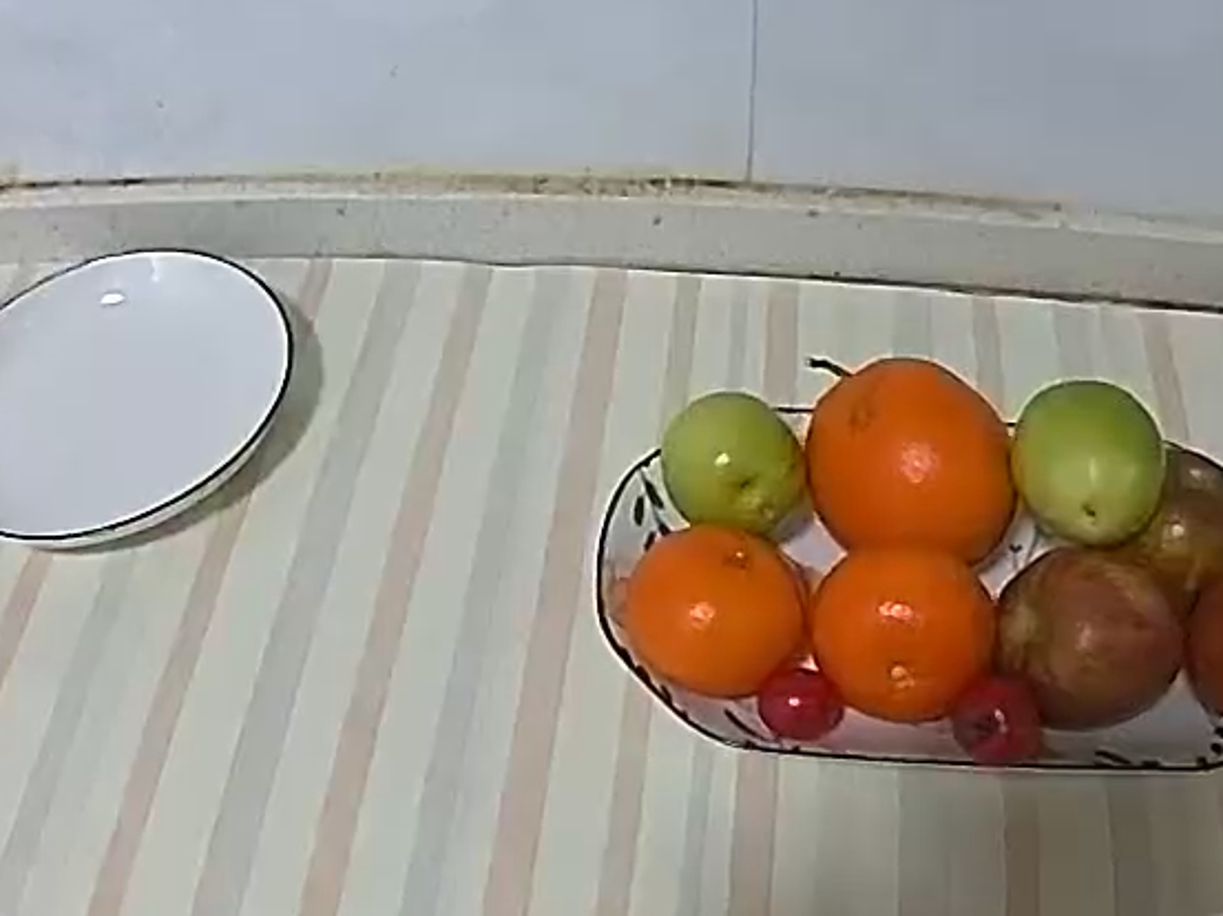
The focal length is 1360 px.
[request] If someone blew on the small red fruit at pixel 799,706 from the side facing away from the middle of the photo, which way would it drift in the image, left or right?
[reply] left
[request] Shooting from very close at one fixed distance, which of the orange at pixel 910,456 or the white plate at pixel 136,377 would need more photos stitched together to cover all of it?
[reply] the white plate
[request] Which of the white plate at pixel 136,377 or the orange at pixel 910,456 would be the wrong answer to 'which is bigger in real life?'
[reply] the orange
